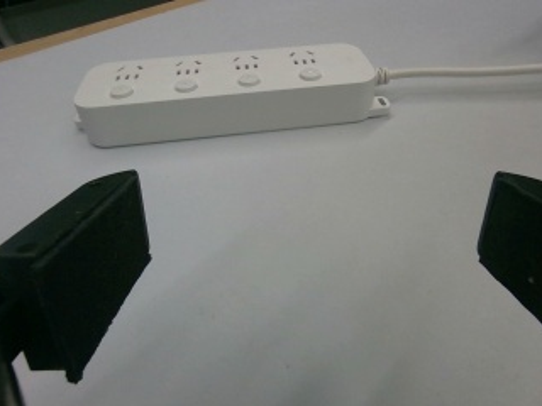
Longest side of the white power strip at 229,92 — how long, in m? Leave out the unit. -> 0.194
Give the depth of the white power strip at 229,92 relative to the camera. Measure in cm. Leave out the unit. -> 24.0
